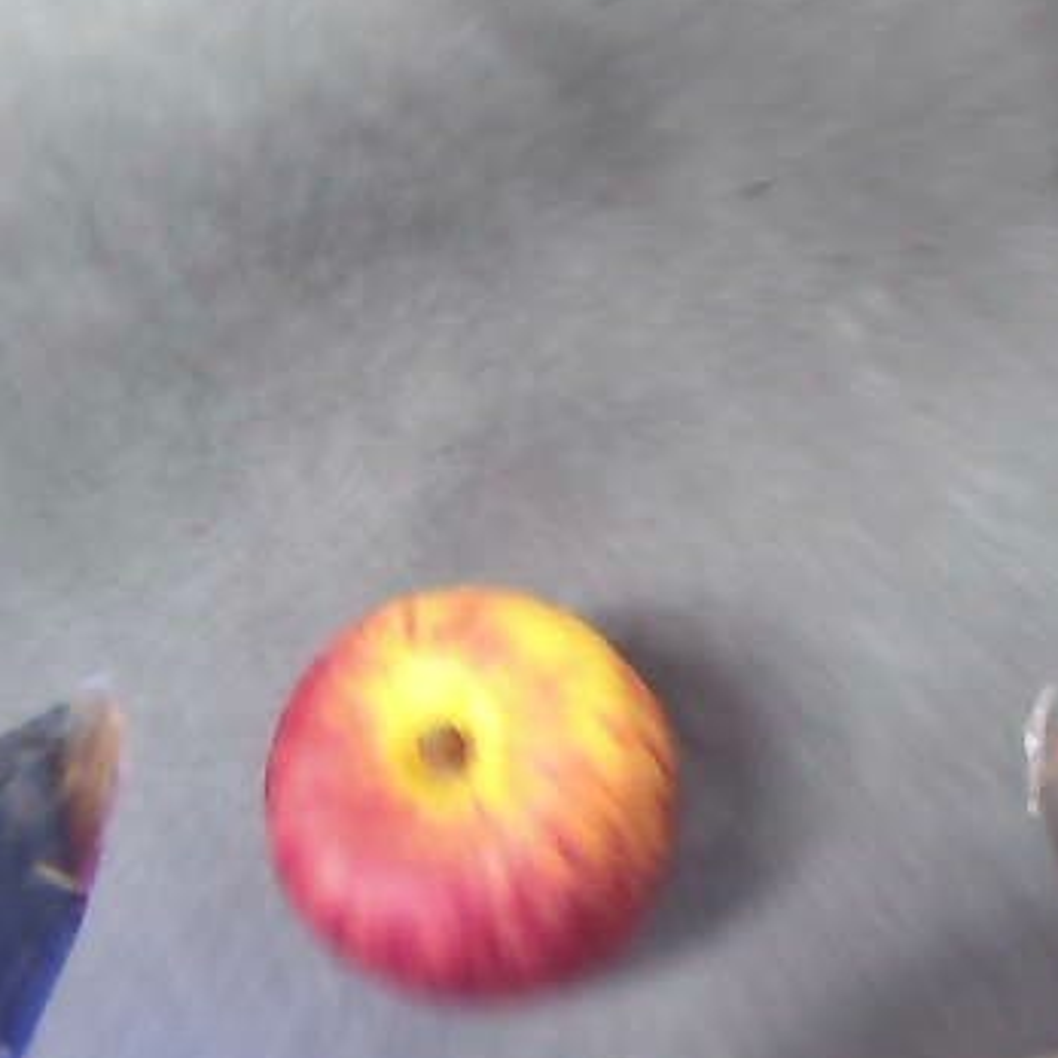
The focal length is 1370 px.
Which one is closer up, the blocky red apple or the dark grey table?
blocky red apple
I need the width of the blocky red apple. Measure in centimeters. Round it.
7
